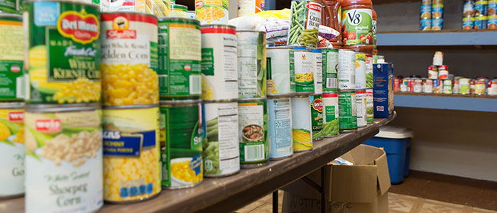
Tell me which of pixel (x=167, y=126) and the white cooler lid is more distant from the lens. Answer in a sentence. The white cooler lid is farther.
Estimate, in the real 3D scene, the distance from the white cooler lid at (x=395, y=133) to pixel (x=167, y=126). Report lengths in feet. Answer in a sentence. That's roughly 9.4 ft.
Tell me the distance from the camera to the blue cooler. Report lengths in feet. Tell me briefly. About 12.0 ft from the camera.
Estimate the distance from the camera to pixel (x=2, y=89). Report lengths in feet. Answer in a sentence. I'd say 3.4 ft.
